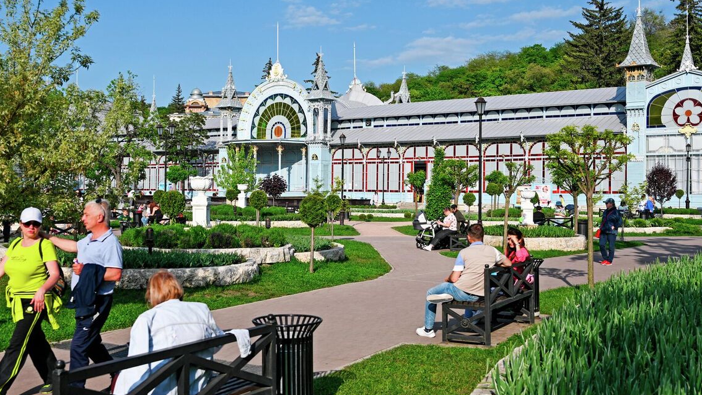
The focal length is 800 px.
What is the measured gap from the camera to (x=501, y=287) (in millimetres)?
10310

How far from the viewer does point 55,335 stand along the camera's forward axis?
10.4m

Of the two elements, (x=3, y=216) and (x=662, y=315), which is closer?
(x=662, y=315)

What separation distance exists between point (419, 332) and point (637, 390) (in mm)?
5812

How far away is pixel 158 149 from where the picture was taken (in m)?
66.3

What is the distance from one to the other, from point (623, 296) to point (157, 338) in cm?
493

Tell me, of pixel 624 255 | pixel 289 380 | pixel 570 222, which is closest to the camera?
pixel 289 380

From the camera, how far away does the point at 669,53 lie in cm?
6837

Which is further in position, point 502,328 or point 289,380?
point 502,328

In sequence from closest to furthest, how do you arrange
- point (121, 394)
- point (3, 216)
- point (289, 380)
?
point (121, 394)
point (289, 380)
point (3, 216)

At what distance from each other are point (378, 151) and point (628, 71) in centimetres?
1839

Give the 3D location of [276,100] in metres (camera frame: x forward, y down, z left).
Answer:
(61.91, -7.46, 5.79)

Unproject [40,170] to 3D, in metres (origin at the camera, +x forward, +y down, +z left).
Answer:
(10.75, -0.37, 4.26)

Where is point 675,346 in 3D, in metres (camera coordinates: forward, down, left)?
(5.72, 1.06, -2.30)

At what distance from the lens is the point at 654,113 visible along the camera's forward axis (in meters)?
51.2

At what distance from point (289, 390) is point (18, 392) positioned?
3010mm

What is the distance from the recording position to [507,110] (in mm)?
59473

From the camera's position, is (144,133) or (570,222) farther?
(144,133)

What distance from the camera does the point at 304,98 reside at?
61.6 metres

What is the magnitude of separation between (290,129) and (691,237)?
3621cm

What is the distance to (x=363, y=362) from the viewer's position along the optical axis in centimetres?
861

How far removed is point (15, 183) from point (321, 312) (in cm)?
487

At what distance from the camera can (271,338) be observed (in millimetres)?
5780
